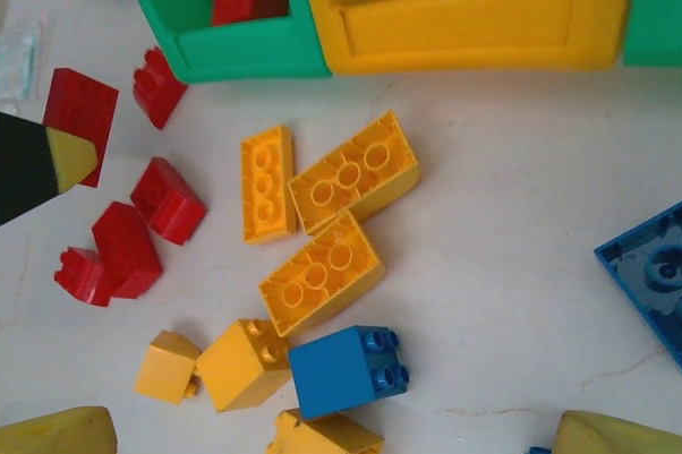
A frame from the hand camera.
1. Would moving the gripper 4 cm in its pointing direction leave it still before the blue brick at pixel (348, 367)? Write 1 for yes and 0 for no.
1
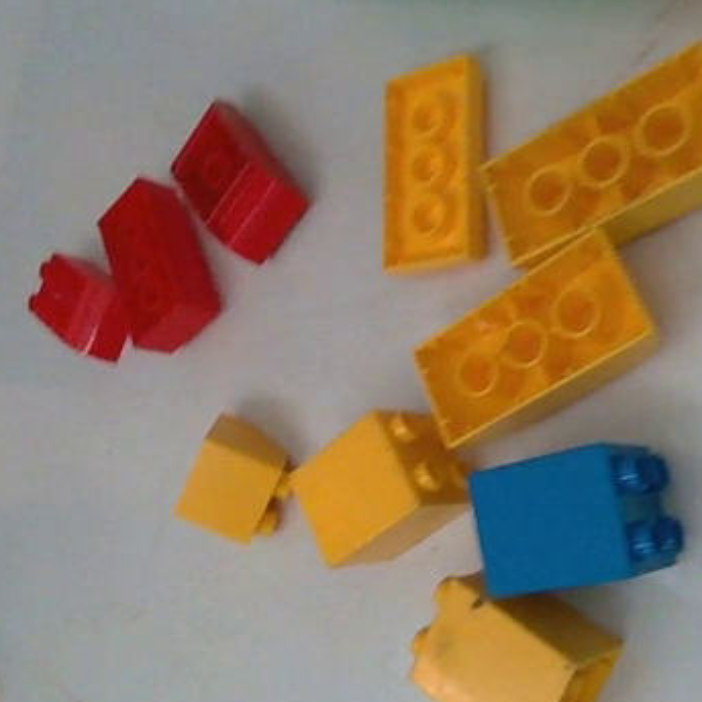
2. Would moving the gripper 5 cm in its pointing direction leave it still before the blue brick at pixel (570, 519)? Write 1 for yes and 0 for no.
1
